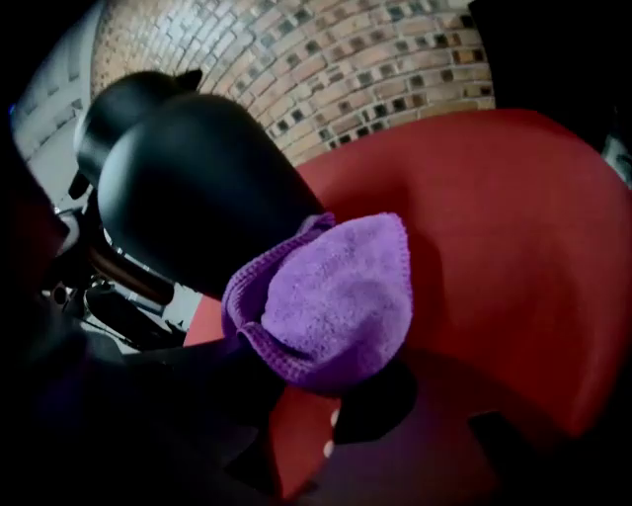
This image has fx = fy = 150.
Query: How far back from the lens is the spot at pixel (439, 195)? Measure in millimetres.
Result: 116 millimetres or so.
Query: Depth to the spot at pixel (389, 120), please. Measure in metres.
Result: About 0.396 metres.
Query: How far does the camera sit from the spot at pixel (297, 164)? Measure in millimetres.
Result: That's 656 millimetres.
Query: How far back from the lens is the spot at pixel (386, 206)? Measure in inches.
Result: That's 5.8 inches.
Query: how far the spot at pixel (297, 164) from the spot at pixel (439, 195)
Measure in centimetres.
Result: Straight line: 68.2 centimetres.
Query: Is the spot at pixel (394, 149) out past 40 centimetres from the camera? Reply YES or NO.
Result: NO
